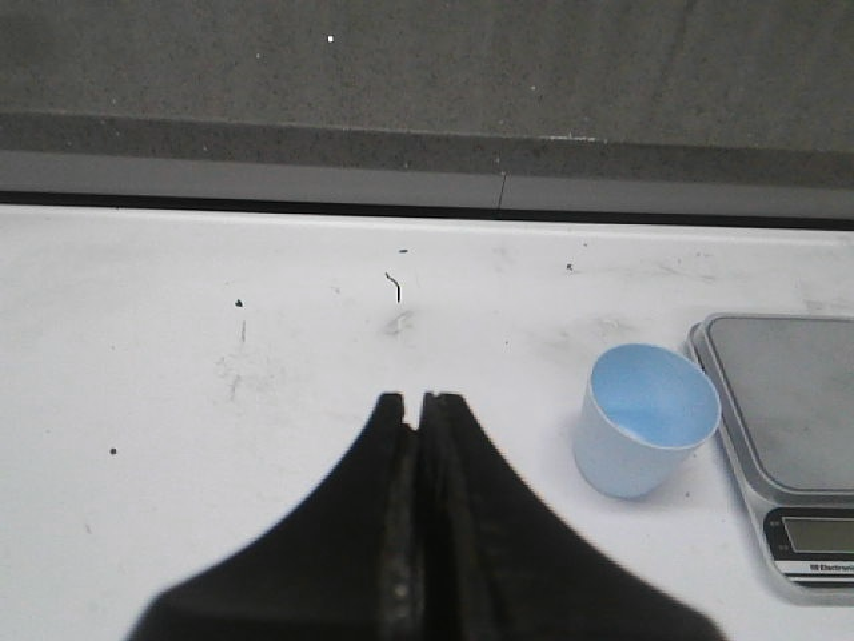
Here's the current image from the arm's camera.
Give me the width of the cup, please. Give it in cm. 10.0 centimetres
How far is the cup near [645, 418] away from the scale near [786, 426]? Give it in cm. 8.7 centimetres
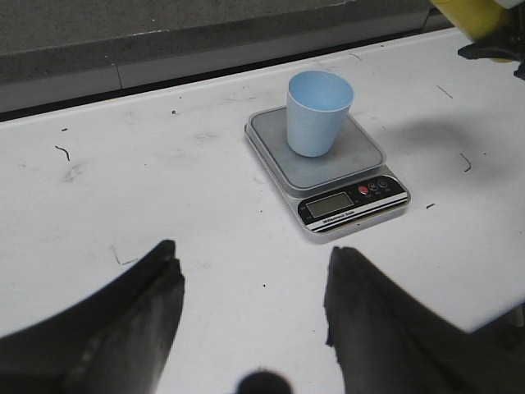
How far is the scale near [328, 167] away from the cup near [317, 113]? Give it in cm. 8.5 centimetres
